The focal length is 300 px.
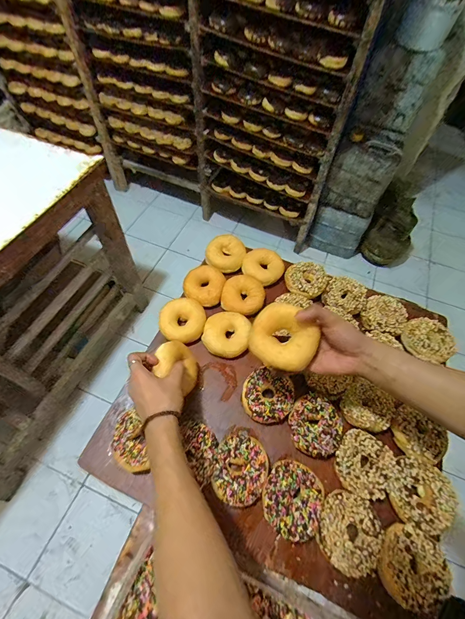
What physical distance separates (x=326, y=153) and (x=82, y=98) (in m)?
1.48

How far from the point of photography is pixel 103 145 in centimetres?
194.4

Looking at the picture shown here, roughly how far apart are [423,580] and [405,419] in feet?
0.71

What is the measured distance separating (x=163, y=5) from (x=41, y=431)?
176.8 centimetres

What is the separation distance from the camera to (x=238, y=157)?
156.5 cm

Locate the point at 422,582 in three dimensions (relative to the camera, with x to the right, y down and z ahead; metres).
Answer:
(0.260, 0.374, 0.409)

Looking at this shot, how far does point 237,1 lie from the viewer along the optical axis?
108.5 centimetres

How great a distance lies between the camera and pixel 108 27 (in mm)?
1386

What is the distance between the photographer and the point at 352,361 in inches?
17.06

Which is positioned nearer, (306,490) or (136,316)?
(306,490)

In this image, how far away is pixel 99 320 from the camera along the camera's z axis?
4.494 feet

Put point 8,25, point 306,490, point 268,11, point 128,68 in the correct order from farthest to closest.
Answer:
point 8,25 → point 128,68 → point 268,11 → point 306,490

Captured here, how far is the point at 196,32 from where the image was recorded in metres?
1.20

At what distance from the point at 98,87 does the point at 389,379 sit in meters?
2.03

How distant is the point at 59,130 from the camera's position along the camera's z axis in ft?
6.65

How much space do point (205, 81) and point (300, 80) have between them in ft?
1.44

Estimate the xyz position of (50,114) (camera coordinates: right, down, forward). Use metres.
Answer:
(-1.195, -1.284, 1.962)

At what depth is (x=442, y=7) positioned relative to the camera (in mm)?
1067

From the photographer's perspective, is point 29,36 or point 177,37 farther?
point 29,36

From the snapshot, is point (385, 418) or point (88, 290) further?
point (88, 290)

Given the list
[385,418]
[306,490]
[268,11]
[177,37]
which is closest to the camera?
[306,490]

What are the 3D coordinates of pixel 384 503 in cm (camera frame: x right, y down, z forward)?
(23.4, 30.0, 46.0)

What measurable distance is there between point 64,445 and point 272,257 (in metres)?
1.18
